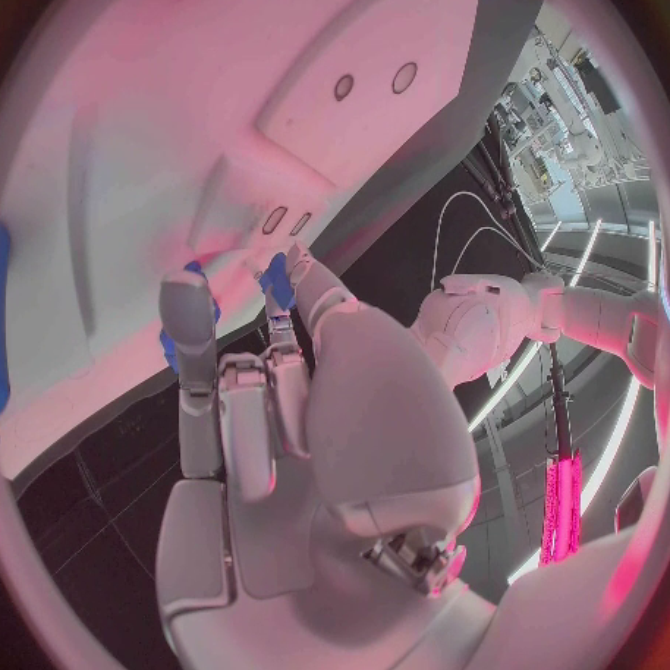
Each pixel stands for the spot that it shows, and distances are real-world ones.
As the crow flies, the spot at pixel (154, 317) to the spot at pixel (364, 141) is 194mm.
As the crow flies, the spot at pixel (170, 434) to the spot at pixel (386, 163) is 807mm.
As the crow flies, the spot at pixel (257, 138) to the spot at pixel (167, 414) is 754mm.
As for the spot at pixel (170, 434) and the spot at pixel (386, 163), the farther away is the spot at pixel (170, 434).
